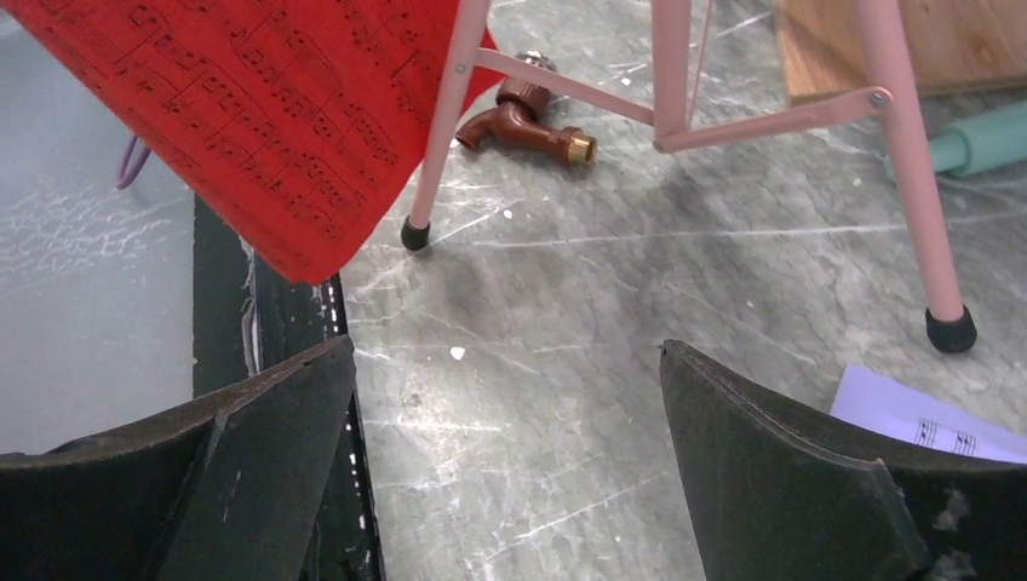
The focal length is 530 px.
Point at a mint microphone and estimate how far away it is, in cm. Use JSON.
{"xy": [981, 139], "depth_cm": 29.1}
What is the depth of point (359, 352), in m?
0.360
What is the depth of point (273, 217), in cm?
26.7
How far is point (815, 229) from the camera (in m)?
0.320
